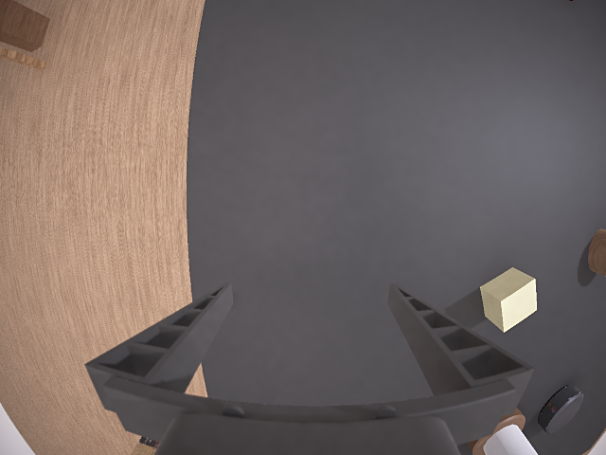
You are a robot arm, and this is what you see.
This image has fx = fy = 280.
Q1. Given 140 mm, is pixel <271, 183> nearer the camera than that?
A1. No

Q2. Find the depth of the block at <509, 299>. [mm]
A2. Roughly 182 mm

Q3. Which of these is closer to the viewer: the can at <555, 407> or pixel <181, 300>?
A3. The can at <555, 407>

Q4. From the camera's point of view, is pixel <35, 157> or pixel <496, 445> farther away?
A4. Pixel <35, 157>

